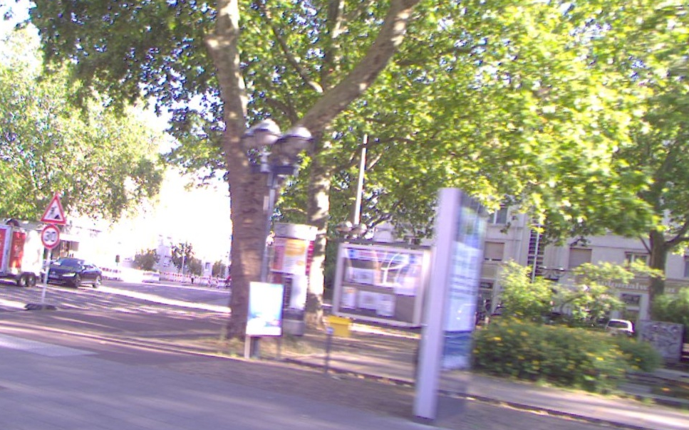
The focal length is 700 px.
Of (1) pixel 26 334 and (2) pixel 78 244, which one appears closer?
(1) pixel 26 334

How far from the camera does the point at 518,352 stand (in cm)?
1291

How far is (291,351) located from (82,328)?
4.42 m

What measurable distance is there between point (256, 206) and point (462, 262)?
7.11 meters

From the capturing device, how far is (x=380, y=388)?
9.94 meters

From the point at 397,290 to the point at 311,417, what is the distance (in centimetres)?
365

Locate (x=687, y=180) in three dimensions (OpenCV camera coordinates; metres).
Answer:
(14.77, -1.31, 33.88)

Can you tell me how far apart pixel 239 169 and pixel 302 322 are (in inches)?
197

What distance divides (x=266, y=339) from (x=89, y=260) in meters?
59.0

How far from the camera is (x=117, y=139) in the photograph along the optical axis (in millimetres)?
54324

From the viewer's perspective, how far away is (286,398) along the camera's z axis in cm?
787

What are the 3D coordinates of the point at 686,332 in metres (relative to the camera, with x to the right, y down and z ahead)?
(10.62, 3.64, 23.92)

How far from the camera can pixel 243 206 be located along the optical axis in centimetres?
1432

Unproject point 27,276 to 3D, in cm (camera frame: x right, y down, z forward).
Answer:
(-1319, 238, 2766)

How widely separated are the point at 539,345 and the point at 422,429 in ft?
21.4

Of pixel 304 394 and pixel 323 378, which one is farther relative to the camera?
pixel 323 378

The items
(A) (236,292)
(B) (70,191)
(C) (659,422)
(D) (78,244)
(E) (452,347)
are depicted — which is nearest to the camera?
(E) (452,347)

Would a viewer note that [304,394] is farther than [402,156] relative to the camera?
No

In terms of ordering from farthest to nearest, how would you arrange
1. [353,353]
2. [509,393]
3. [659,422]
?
[353,353]
[509,393]
[659,422]

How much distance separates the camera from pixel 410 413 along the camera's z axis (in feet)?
26.1

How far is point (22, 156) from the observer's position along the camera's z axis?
208 feet

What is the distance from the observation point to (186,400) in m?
6.97

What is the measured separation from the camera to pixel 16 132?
180 feet
